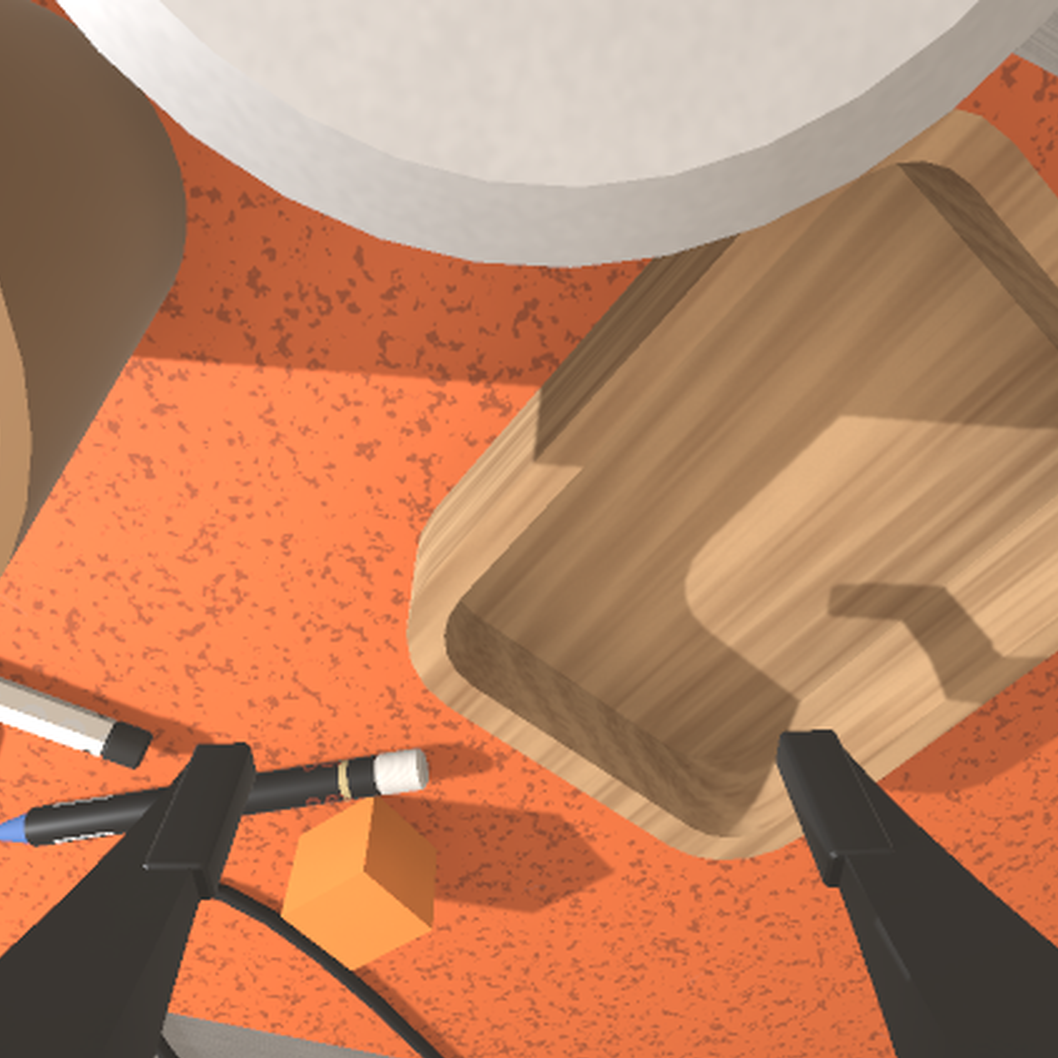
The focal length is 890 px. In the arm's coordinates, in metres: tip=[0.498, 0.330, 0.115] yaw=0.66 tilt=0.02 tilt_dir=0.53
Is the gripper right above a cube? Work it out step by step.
Cube: at (362, 883)
Spot straight below the gripper: (505, 563)
Offset right in the image ~ -0.037 m
Offset up in the image ~ -0.074 m
Image right, in the arm's axes = (cos(yaw), sin(yaw)) = (cos(0.66), sin(0.66)) = (0.790, 0.613)
Image up, in the arm's axes = (-sin(yaw), cos(yaw)) = (-0.613, 0.790)
Move = offset right * image right + offset up * image up = -0.037 * (0.790, 0.613) + (-0.074) * (-0.613, 0.790) = (0.016, -0.081) m
New position = tip + move = (0.498, 0.330) + (0.016, -0.081) = (0.514, 0.249) m
Length of the move = sqrt(0.016**2 + (-0.081)**2) = 0.083 m
Lined up (within 0.02 m)? 0.083 >= 0.02, so no
